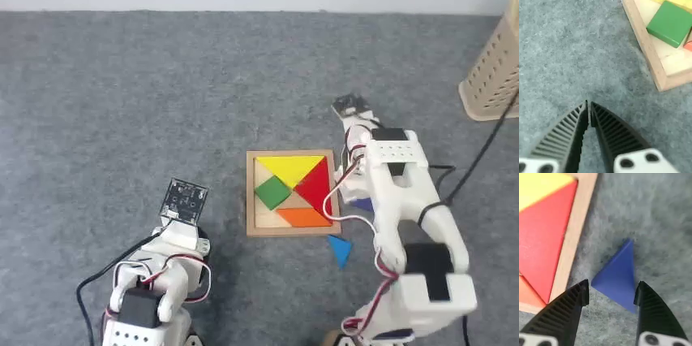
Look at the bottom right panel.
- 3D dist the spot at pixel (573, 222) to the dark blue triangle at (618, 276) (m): 0.05
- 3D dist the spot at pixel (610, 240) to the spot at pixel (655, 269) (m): 0.04
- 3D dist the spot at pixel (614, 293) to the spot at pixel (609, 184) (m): 0.08
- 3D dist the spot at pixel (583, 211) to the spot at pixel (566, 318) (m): 0.07
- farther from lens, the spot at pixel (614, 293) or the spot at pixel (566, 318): spot at pixel (614, 293)
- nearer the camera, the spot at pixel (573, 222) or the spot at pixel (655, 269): spot at pixel (573, 222)
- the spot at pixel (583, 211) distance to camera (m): 0.10
